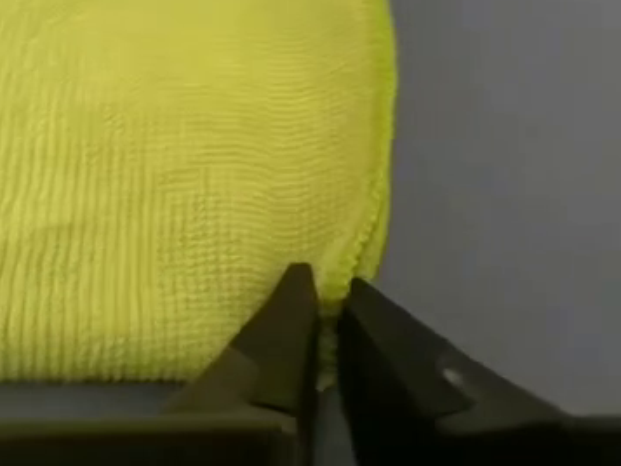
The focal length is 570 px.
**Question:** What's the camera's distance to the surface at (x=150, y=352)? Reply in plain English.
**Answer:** The depth is 0.106m.

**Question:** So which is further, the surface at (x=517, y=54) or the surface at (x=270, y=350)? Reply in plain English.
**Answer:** The surface at (x=517, y=54) is further away.

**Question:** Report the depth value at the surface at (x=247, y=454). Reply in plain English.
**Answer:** 0.036m from the camera.

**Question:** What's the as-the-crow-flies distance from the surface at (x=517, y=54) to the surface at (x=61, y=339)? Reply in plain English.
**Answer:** I'd say 0.115m.

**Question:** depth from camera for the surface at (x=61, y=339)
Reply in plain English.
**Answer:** I'd estimate 0.105m.

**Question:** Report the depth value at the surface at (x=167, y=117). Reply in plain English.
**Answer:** Approximately 0.119m.

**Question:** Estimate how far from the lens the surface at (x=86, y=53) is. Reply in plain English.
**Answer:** Approximately 0.120m.

